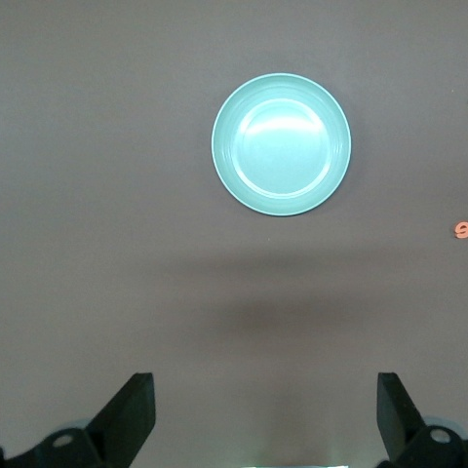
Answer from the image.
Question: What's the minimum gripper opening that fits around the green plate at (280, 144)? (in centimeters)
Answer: It's about 19.7 cm across.

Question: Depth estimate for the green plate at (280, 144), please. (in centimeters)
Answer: Close to 54.9 cm.

